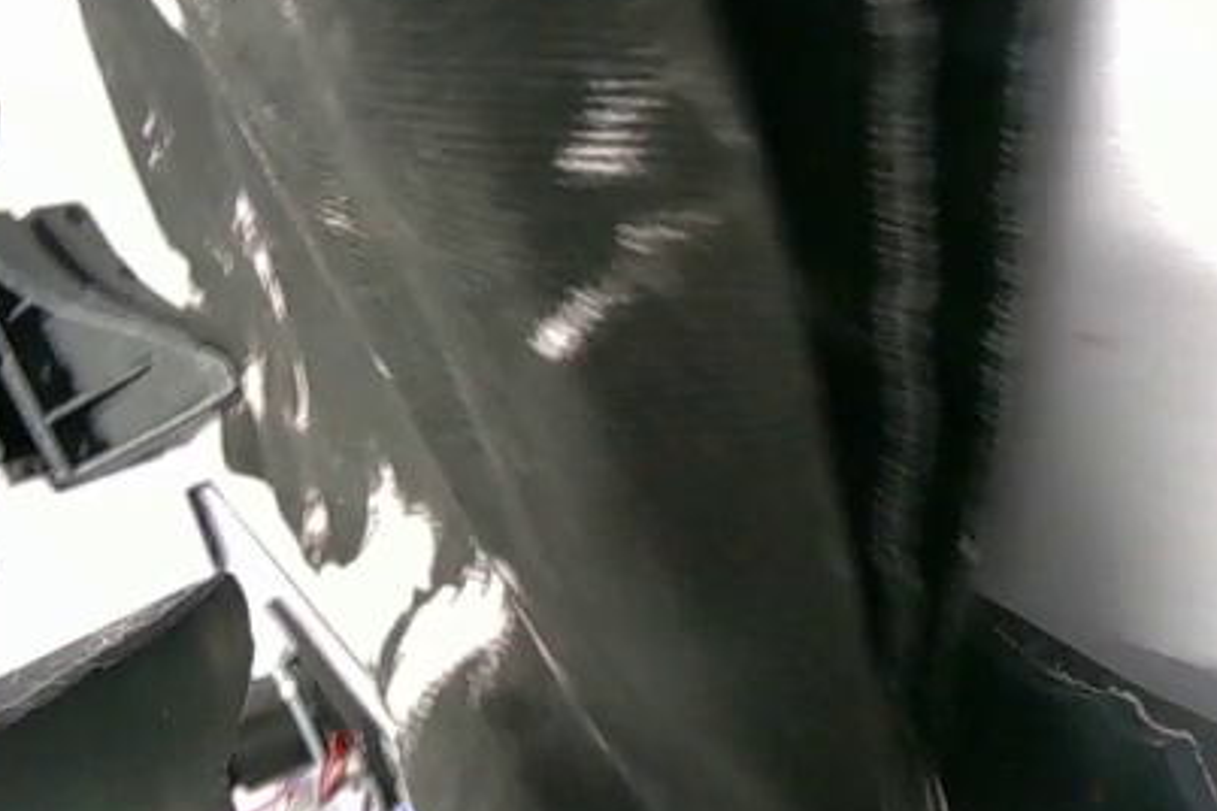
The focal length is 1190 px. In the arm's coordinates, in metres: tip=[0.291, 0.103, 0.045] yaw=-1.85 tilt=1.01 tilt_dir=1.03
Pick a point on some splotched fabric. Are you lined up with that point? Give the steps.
Splotched fabric: at (516, 343)
Where the gripper would land if lowered straight down: (807, 515)
Gap right in the image ~ 0.008 m, after correcting for the viewing angle (in raw pixels, the point is left of the landing spot)
Gap up in the image ~ 0.047 m
Image right, in the arm's axes = (cos(yaw), sin(yaw)) = (cos(-1.85), sin(-1.85)) = (-0.276, -0.961)
Image up, in the arm's axes = (-sin(yaw), cos(yaw)) = (0.961, -0.276)
Move = gap right * image right + gap up * image up = 0.008 * (-0.276, -0.961) + 0.047 * (0.961, -0.276) = (0.043, -0.021) m
Target = tip + move = (0.291, 0.103) + (0.043, -0.021) = (0.334, 0.082) m
Distance to move = sqrt(0.043**2 + (-0.021)**2) = 0.048 m
Lined up (within 0.02 m)? 0.048 >= 0.02, so no
